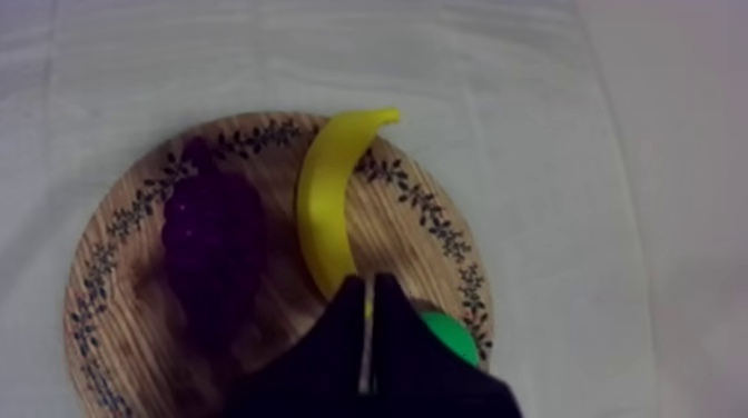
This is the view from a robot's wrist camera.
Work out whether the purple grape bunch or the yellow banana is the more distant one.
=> yellow banana
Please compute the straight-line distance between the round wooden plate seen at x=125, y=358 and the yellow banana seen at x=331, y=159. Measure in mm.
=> 187
